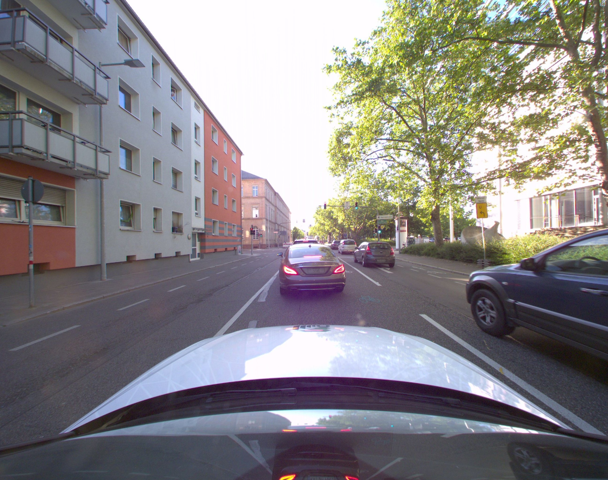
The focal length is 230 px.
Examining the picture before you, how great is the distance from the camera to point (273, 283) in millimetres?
8196

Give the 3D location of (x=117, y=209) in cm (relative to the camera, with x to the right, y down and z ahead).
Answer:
(-843, -126, 1003)

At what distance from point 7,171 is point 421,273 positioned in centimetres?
1473

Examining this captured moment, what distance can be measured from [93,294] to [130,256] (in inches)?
179

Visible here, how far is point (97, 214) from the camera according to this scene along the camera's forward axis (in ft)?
29.9

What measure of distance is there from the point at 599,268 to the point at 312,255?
16.0ft

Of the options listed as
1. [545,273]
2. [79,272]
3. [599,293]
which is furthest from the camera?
[79,272]

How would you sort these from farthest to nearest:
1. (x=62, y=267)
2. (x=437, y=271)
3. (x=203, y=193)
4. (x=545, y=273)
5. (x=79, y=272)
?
(x=203, y=193) > (x=437, y=271) > (x=79, y=272) > (x=62, y=267) > (x=545, y=273)

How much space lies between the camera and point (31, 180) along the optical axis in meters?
6.94

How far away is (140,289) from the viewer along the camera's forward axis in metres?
8.00

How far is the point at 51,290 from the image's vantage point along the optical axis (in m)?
7.34

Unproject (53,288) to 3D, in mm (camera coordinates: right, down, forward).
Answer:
(-8571, 1646, 7640)

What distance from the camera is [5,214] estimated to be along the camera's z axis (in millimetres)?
6663

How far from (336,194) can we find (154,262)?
38927 mm

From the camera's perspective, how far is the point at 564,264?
2835 millimetres

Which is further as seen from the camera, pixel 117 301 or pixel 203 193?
pixel 203 193

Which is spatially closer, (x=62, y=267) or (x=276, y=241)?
(x=62, y=267)

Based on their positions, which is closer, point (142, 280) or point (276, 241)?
point (142, 280)

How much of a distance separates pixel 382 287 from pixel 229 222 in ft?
65.7

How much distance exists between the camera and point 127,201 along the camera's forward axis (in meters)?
10.6

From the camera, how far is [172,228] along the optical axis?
14.0 meters

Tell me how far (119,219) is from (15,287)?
419 cm

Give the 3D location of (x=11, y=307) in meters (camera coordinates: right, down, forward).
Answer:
(-7.24, 1.67, 5.56)
